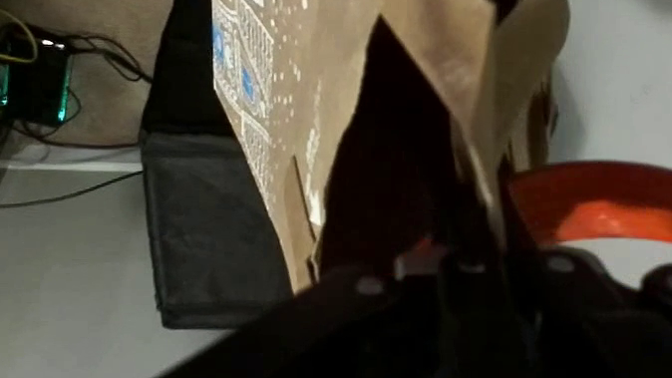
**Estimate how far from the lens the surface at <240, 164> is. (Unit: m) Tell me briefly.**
Estimated at 1.16 m.

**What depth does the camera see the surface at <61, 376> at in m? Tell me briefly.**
Maybe 1.54 m.

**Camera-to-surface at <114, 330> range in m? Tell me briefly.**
I'd estimate 1.64 m.

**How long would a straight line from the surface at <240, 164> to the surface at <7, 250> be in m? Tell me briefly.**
Best guess: 0.89 m.

